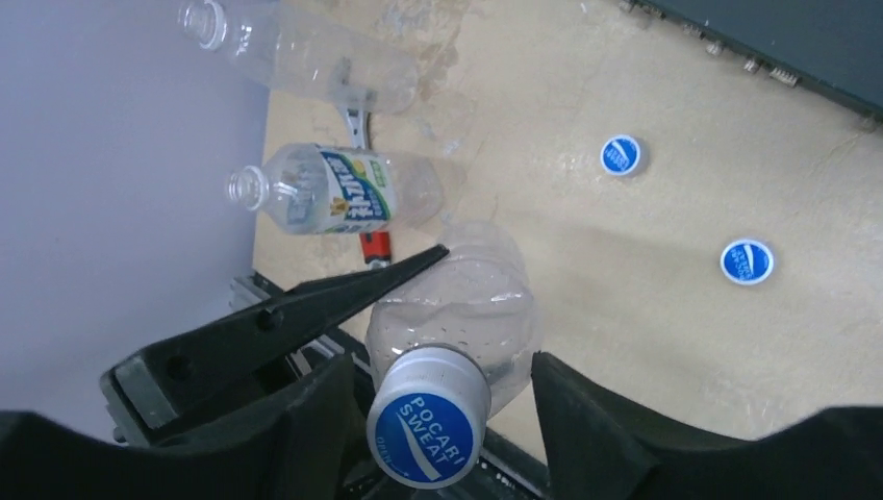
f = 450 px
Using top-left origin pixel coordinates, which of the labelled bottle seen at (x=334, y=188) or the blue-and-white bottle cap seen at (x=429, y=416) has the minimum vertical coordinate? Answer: The labelled bottle.
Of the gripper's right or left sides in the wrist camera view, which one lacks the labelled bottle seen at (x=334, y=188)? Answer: Right.
